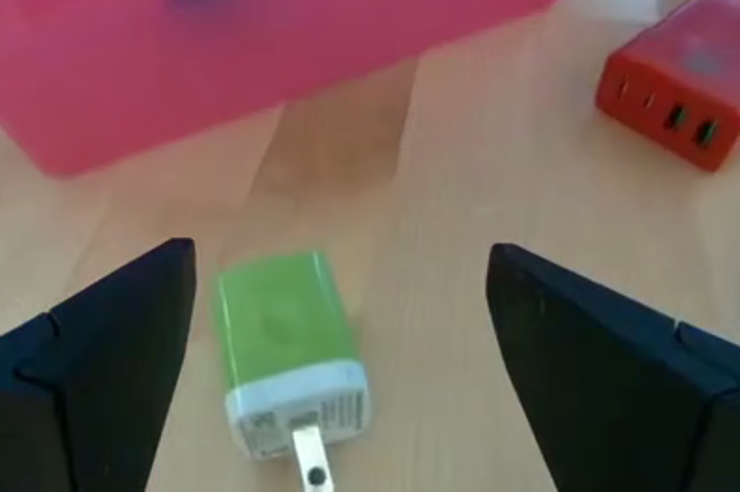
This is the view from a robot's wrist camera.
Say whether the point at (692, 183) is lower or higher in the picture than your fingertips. higher
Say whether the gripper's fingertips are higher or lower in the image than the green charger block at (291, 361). higher
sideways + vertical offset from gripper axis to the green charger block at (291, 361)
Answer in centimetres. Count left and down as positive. [0.8, 3.2]
